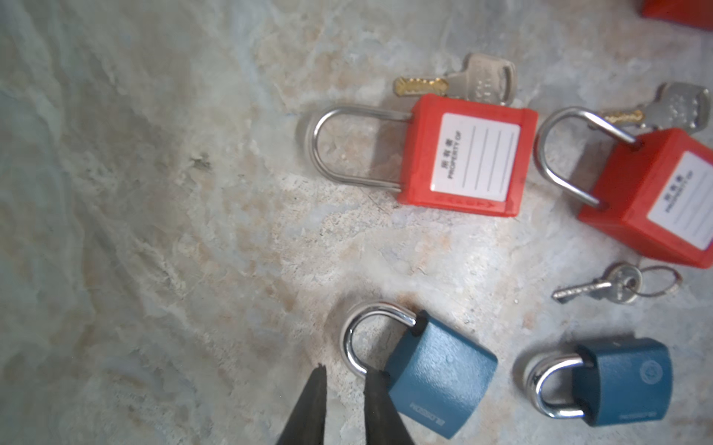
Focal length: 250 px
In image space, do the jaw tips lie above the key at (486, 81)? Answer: No.
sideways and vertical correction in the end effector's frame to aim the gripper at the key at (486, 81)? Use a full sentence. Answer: In the tool frame, pointing the fingers straight at the key at (486, 81) calls for a shift of 6.5 centimetres to the right and 9.6 centimetres up.
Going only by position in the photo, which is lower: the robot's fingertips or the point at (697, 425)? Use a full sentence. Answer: The point at (697, 425) is lower in the photo.
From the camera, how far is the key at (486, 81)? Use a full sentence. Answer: The key at (486, 81) has a depth from the camera of 11.0 centimetres.
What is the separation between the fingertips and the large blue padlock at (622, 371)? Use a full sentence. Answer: The separation between the fingertips and the large blue padlock at (622, 371) measures 13.3 centimetres.
